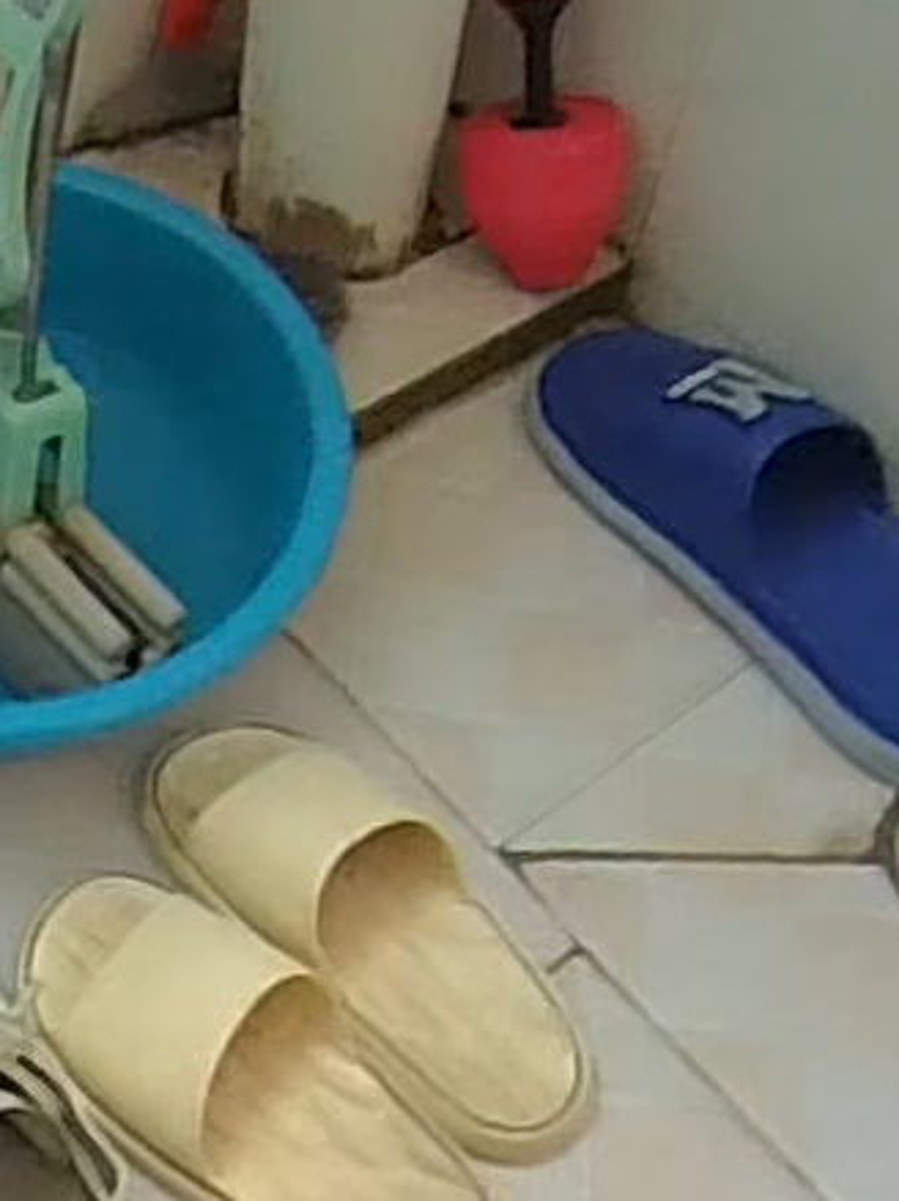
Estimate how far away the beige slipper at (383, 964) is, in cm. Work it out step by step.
Opposite edges: (186, 737), (590, 1122)
Physical span across the line of sight ~ 24.1 cm
Span in the image = sqrt((590 - 186)**2 + (1122 - 737)**2) = 558 px
Focal length ~ 1830 px
Depth = focal length * physical span / span in the image = 1830 * 24.1 / 558 = 79.0 cm
